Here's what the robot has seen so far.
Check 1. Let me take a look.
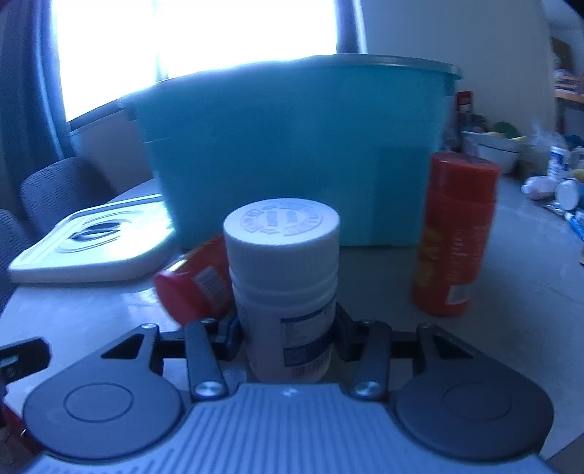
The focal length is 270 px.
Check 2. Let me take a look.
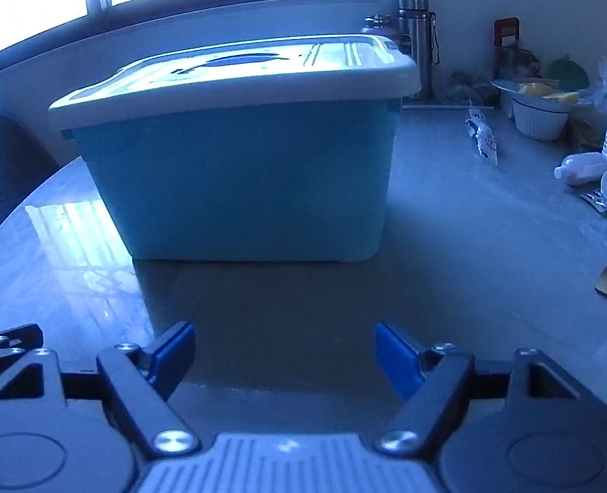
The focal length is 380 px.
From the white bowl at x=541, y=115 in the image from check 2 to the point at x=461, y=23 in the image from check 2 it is 12.9 in.
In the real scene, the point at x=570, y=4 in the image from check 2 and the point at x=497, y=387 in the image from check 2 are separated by 40.5 in, point to point.
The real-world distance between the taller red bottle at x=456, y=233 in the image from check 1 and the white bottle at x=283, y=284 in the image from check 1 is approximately 4.5 in.
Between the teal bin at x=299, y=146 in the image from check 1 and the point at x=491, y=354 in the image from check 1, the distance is 8.1 in.
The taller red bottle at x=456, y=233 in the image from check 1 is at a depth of 5.4 in.
